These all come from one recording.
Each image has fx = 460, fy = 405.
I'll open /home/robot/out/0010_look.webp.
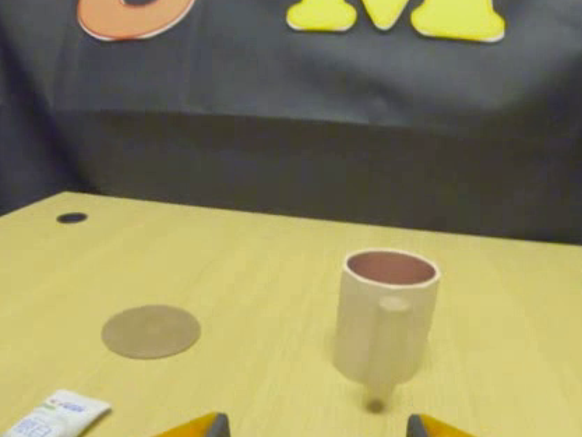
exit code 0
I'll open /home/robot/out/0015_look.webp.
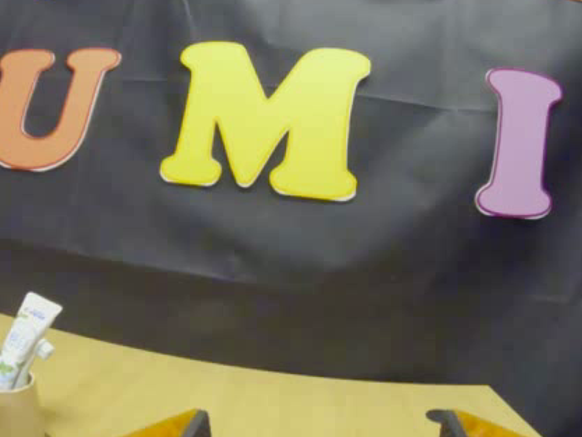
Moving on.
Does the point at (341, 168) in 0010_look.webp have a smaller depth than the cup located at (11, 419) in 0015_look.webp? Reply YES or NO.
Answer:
NO
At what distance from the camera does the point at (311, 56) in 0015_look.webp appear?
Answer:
76.6 centimetres
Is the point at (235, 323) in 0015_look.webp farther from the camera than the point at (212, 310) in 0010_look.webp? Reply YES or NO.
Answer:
YES
